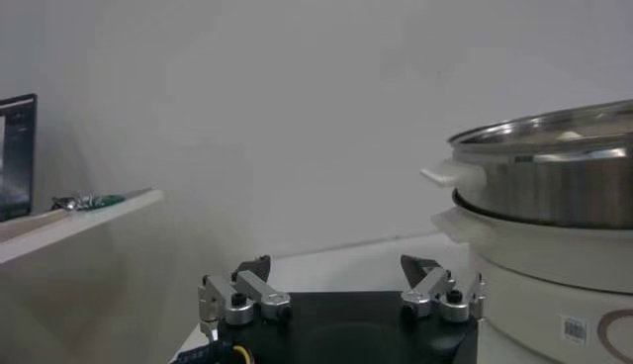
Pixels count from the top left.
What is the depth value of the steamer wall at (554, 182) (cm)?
26.3
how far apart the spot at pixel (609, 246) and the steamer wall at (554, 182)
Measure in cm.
6.2
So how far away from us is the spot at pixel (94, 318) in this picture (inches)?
34.7
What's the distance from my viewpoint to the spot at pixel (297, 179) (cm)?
72.4
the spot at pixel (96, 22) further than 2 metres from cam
no
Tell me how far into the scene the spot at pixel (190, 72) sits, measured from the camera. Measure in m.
0.711
